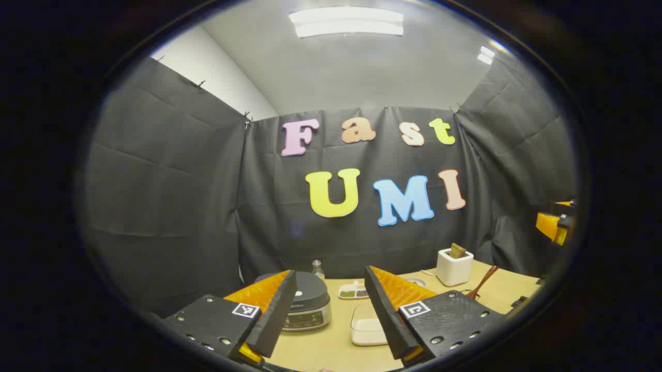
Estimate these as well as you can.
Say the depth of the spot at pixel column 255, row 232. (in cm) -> Approximately 103.3 centimeters.
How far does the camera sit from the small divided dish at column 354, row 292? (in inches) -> Approximately 25.7 inches.
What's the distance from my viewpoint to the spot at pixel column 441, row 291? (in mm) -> Approximately 473 millimeters.
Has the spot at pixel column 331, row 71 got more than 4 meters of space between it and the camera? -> No.
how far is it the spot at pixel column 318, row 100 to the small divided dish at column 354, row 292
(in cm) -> Approximately 341.1 centimeters.
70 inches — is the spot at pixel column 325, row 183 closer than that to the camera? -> Yes.
